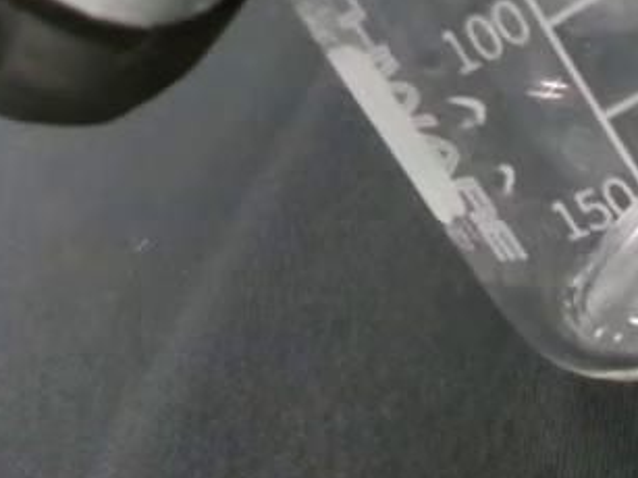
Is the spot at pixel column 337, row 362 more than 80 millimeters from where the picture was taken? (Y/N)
Y

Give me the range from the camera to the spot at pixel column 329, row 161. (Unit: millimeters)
234 millimeters

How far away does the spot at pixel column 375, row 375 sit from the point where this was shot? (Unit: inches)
6.6 inches

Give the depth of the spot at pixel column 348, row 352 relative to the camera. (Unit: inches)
6.9 inches

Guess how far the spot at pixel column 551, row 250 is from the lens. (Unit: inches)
5.4 inches

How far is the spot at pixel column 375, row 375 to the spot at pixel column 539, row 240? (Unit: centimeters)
3.8 centimeters

